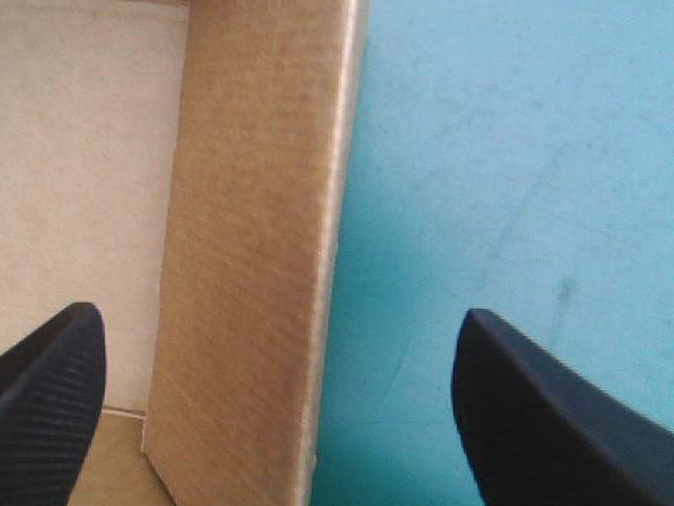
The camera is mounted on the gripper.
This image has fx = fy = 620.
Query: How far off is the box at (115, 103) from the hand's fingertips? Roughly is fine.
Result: 18 centimetres.
